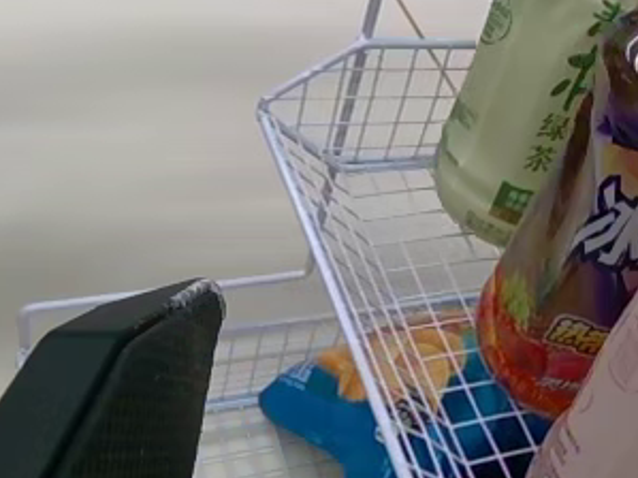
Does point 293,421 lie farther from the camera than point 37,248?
nope
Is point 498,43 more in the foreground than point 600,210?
nope
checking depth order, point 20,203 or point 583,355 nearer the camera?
point 583,355
